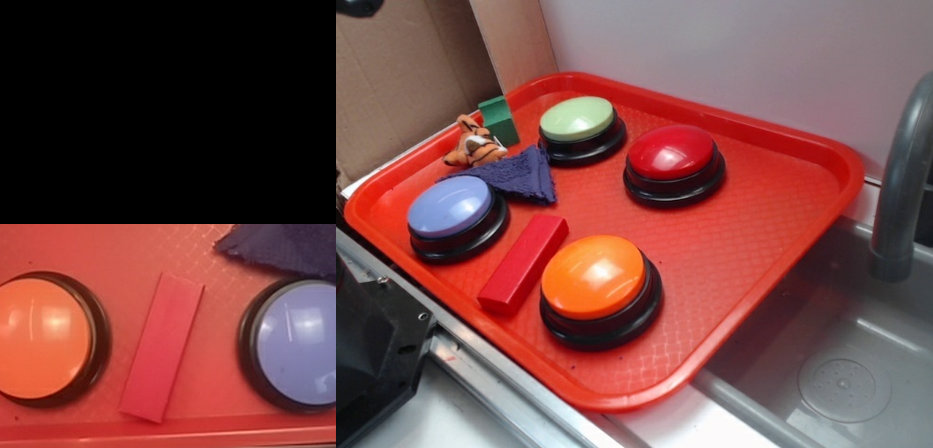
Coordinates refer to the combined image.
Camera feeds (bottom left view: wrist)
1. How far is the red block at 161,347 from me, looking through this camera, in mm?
280mm.
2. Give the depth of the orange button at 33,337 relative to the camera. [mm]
258mm.
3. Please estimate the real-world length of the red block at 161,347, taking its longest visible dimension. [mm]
92mm.
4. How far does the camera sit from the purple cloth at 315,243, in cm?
28.0cm.
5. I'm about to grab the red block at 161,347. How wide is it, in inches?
1.1in.
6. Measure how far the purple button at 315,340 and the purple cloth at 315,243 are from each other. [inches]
2.6in.
